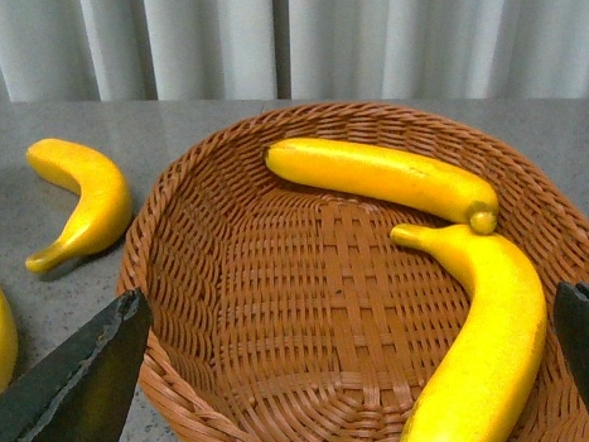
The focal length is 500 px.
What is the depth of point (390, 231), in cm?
36.7
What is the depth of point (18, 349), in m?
0.291
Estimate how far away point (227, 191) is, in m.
0.380
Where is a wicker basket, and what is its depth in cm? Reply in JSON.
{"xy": [302, 330], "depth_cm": 28.8}
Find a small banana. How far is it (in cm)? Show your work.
Location: (428, 185)
Endpoints: (272, 145), (497, 207)
Span in the image = √((497 - 272)² + (207 - 145)²) = 233 px
True span ≈ 17.5 cm
Depth = focal length × true span / span in the image = 500 × 17.5 / 233 = 37.6 cm
